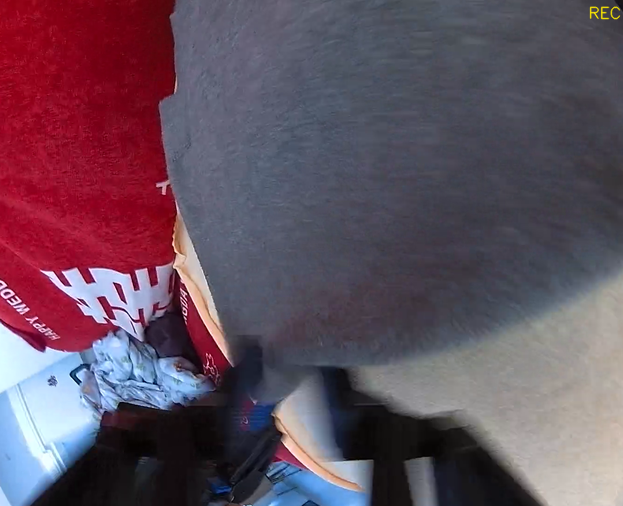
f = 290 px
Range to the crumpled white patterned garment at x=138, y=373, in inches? Its depth is about 22.8 inches.
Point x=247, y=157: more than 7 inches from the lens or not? no
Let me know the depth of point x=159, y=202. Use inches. It's 13.9 inches away.
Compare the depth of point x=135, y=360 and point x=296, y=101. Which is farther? Point x=135, y=360 is deeper.
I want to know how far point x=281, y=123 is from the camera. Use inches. Roughly 4.5 inches from the viewpoint.
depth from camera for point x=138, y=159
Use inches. I'd say 11.1 inches.
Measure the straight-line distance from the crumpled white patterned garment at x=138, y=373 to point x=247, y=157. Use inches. I'd say 27.5 inches.
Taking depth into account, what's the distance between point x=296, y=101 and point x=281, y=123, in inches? Roughly 0.5 inches.
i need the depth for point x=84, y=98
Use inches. Close to 6.8 inches.
